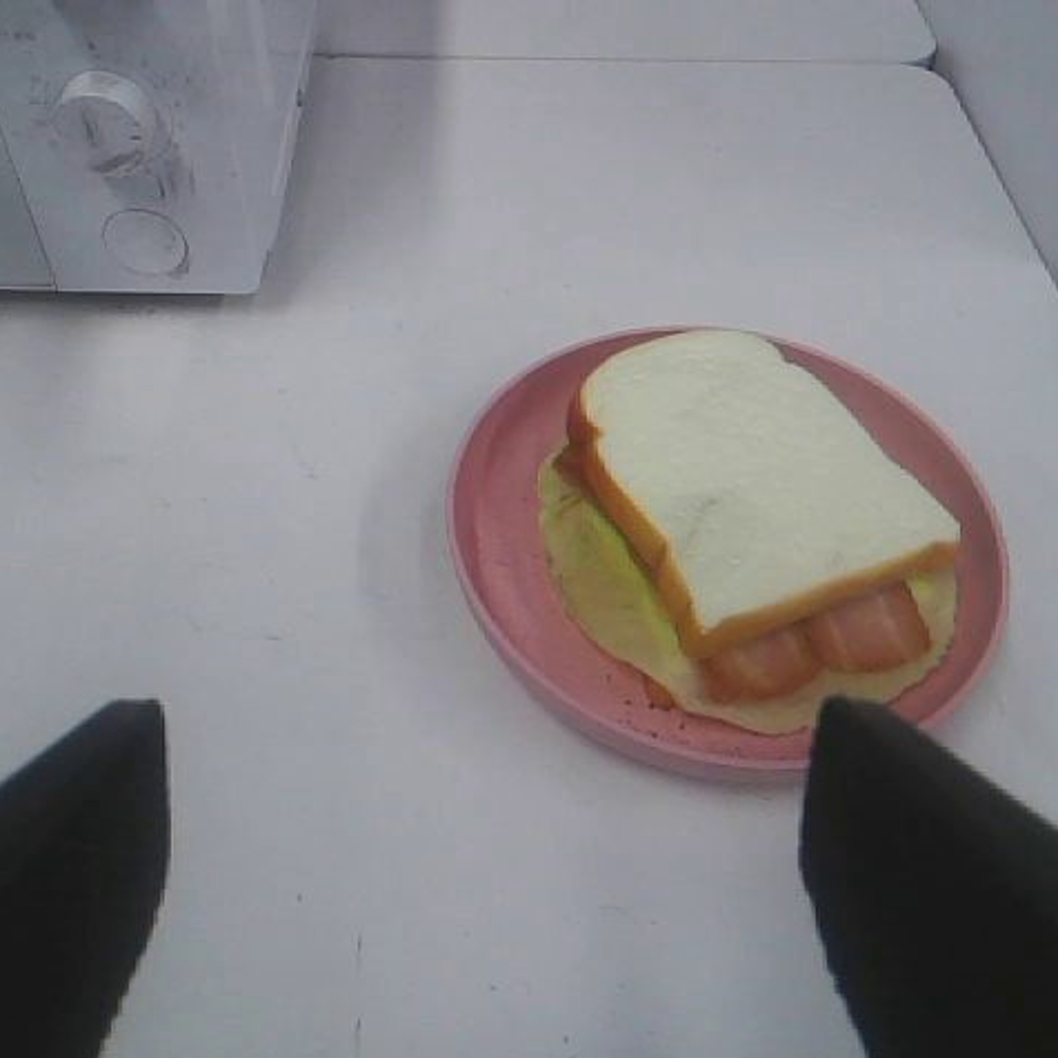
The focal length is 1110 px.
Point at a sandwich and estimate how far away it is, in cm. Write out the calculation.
Pixel: (741, 545)
Endpoints: (584, 383), (890, 699)
Span in pixels = √((890 − 584)² + (699 − 383)²) = 440 px
Actual span ≈ 16.1 cm
Depth = focal length × actual span / span in pixels = 1110 × 16.1 / 440 = 40.6 cm
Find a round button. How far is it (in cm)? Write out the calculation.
Pixel: (143, 238)
Endpoints: (105, 242), (185, 242)
Span in pixels = 185 − 105 = 80 px
Actual span ≈ 3.5 cm
Depth = focal length × actual span / span in pixels = 1110 × 3.5 / 80 = 48.6 cm
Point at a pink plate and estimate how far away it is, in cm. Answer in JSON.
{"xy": [587, 687], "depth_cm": 39.6}
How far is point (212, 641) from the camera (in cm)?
41.6
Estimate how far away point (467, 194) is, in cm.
59.7
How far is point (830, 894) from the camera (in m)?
0.115
